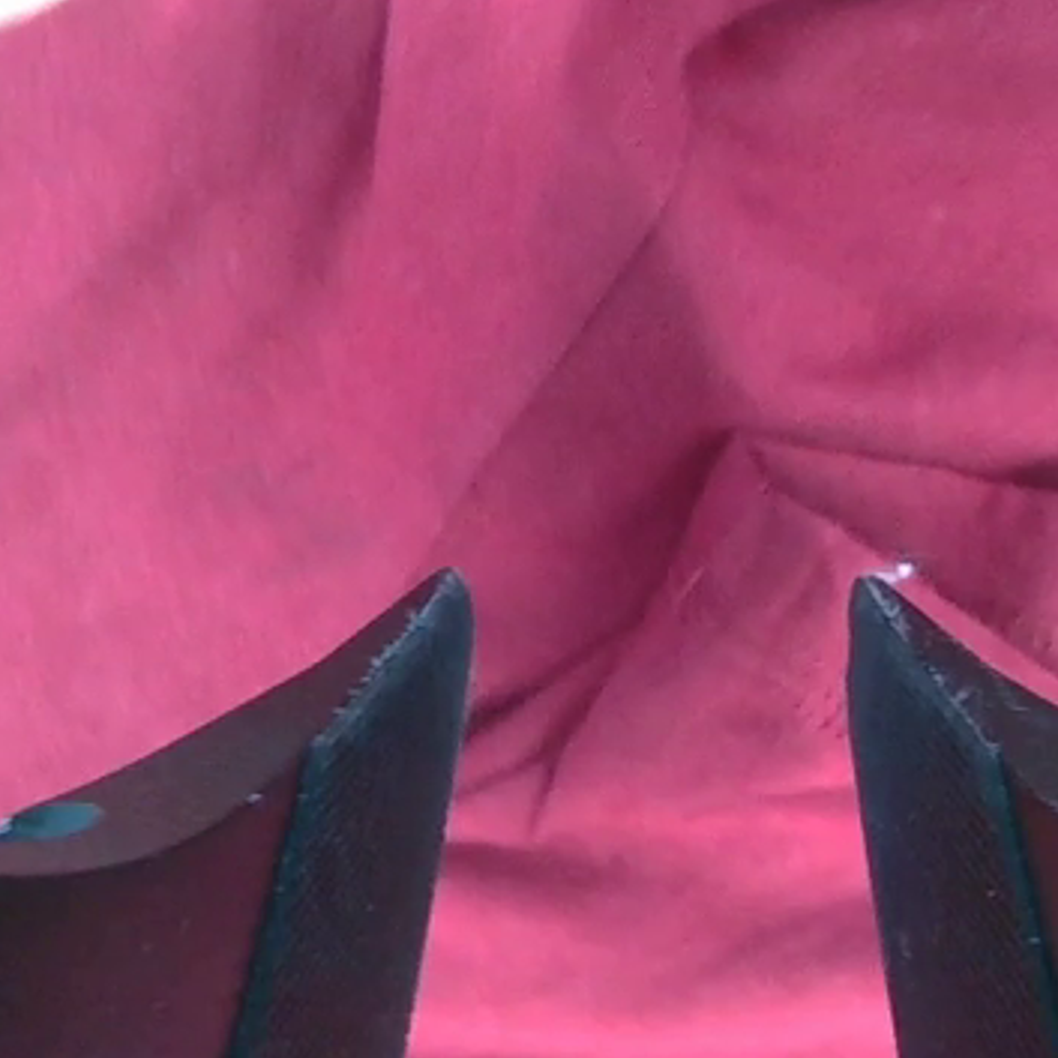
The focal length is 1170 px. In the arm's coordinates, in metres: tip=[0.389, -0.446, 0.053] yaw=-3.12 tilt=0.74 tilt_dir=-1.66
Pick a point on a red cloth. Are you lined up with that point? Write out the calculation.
Red cloth: at (828, 154)
Spot straight below the gripper: (644, 582)
Error right in the picture ≈ 0.024 m
Error up in the picture ≈ 0.059 m
Picture right, in the arm's axes = (cos(yaw), sin(yaw)) = (cos(-3.12), sin(-3.12)) = (-1.000, -0.022)
Picture up, in the arm's axes = (-sin(yaw), cos(yaw)) = (0.022, -1.000)
Move = error right · picture right + error up · picture up = 0.024 · (-1.000, -0.022) + 0.059 · (0.022, -1.000) = (-0.023, -0.060) m
New position = tip + move = (0.389, -0.446) + (-0.023, -0.060) = (0.366, -0.506) m
Distance to move = √((-0.023)² + (-0.060)²) = 0.064 m
Lined up (within 0.02 m)? 0.064 ≥ 0.02, so no
